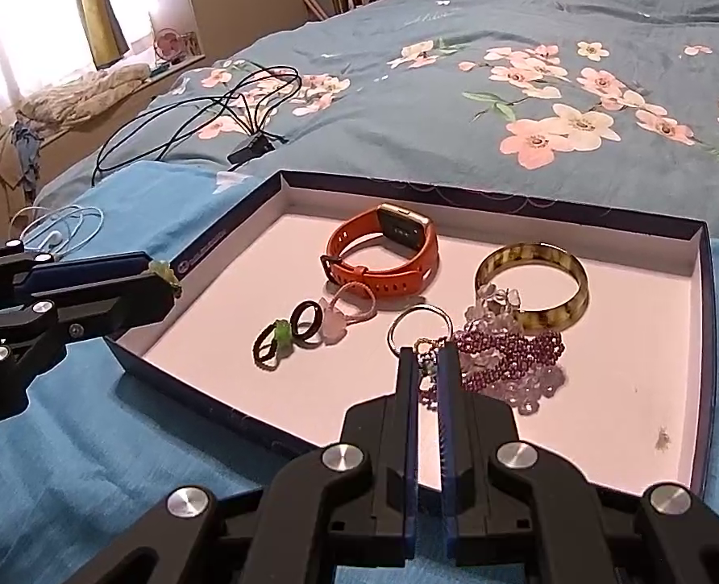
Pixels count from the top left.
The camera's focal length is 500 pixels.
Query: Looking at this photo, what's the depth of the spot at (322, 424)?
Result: 8.9 inches
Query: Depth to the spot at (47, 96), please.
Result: 71.9 inches
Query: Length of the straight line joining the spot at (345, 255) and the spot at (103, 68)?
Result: 98.4 inches
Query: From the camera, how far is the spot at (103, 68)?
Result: 83.7 inches
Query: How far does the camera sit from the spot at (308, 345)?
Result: 10.5 inches
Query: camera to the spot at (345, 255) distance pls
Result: 12.6 inches
